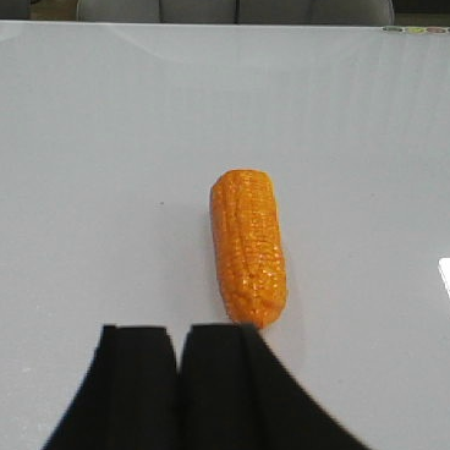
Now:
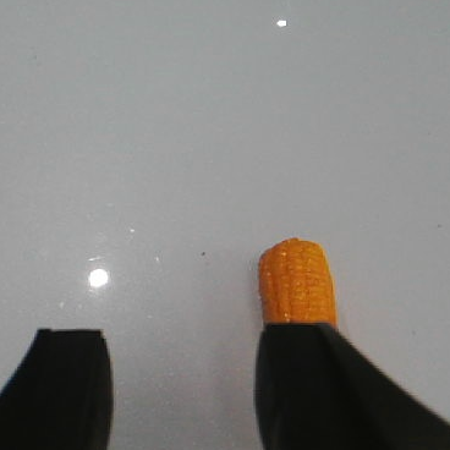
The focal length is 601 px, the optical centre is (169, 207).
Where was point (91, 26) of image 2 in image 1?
[81, 75]
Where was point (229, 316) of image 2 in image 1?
[181, 240]
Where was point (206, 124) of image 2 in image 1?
[173, 130]
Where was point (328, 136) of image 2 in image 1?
[279, 141]
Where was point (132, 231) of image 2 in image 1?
[98, 186]
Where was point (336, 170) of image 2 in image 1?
[285, 160]
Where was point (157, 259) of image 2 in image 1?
[118, 204]
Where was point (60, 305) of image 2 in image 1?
[22, 227]
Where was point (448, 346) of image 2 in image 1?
[381, 265]
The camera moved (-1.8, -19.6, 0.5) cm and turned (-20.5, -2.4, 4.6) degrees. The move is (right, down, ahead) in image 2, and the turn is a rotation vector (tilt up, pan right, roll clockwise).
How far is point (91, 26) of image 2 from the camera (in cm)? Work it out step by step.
Match in image 1: (81, 75)
Lens distortion: small
With the camera's turn undone = (81, 75) rotated by (20.5, 2.4, -4.6) degrees = (73, -171)
Disparity in y = -171 - 26 = -197 px
Pixels from centre = -171 - 207 = -378 px
Depth = (focal length × move down - pixels from centre × move ahead) / disparity = (601 × (-19.6) - (-378) × 0.5) / (-197) = (-11779.6 - (-189)) / (-197) = -11590.6 / (-197) = 58.8 cm
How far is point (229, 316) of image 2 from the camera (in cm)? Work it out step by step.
Match in image 1: (181, 240)
Lens distortion: small
With the camera's turn undone = (181, 240) rotated by (20.5, 2.4, -4.6) degrees = (201, 17)
Disparity in y = 17 - 316 = -299 px
Pixels from centre = 17 - 207 = -190 px
Depth = (focal length × move down - pixels from centre × move ahead) / disparity = (601 × (-19.6) - (-190) × 0.5) / (-299) = (-11779.6 - (-95)) / (-299) = -11684.6 / (-299) = 39.1 cm
